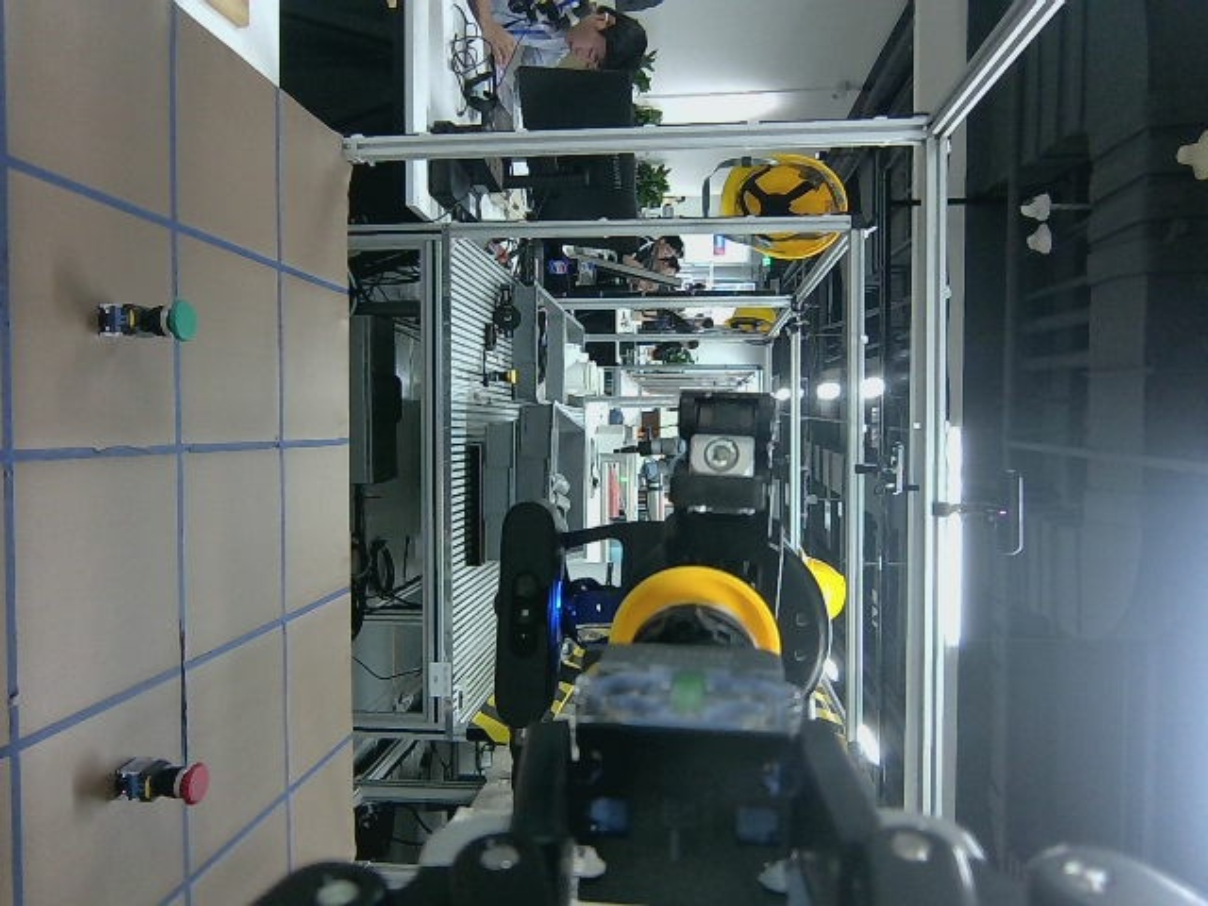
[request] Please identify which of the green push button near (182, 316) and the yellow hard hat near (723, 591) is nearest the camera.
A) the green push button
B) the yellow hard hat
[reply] B) the yellow hard hat
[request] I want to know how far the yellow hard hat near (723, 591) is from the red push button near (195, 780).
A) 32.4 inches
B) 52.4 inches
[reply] A) 32.4 inches
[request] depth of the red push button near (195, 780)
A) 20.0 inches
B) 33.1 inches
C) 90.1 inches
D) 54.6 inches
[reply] B) 33.1 inches
